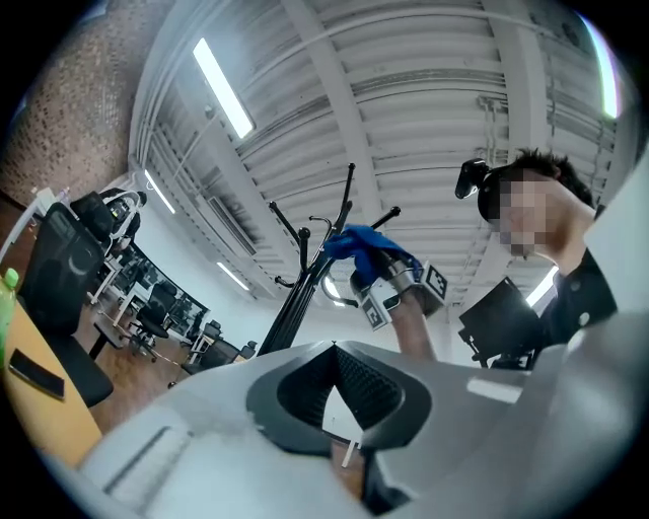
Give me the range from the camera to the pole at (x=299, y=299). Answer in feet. That's 1ft.
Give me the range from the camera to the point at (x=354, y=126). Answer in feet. That's 3ft.
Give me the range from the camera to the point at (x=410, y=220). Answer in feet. That's 6ft.
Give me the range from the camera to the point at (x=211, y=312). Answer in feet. That's 14ft.
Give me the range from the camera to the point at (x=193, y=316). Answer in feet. That's 12ft.
